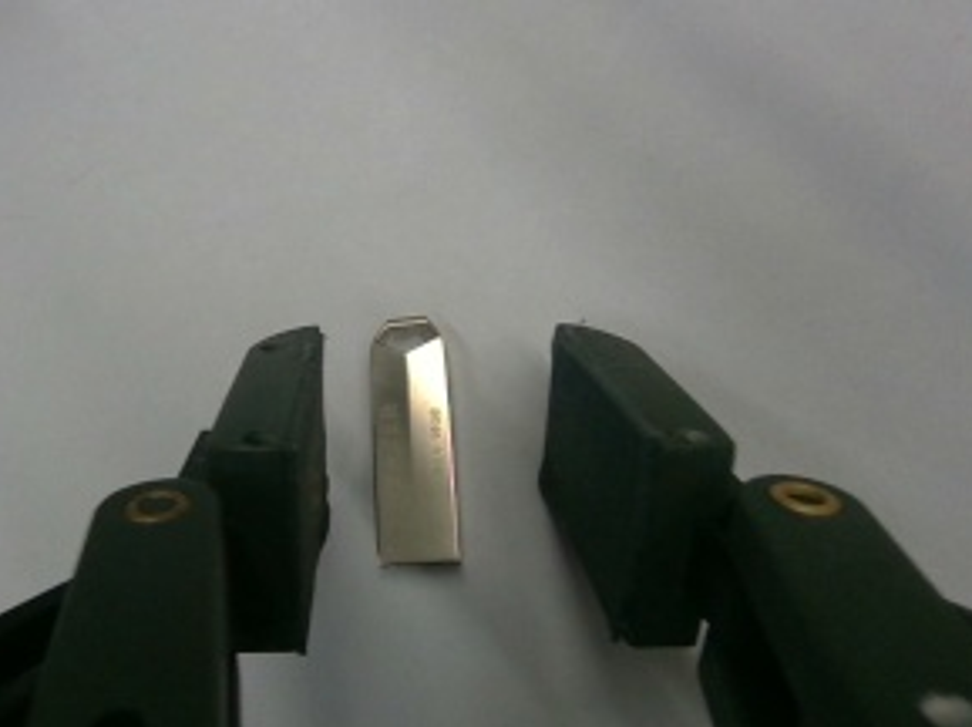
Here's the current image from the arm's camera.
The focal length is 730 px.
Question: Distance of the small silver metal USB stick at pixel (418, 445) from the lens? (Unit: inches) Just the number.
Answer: 4.4

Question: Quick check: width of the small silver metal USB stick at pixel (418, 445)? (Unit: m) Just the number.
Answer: 0.012

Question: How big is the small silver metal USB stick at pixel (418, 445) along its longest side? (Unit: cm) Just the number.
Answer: 3.9

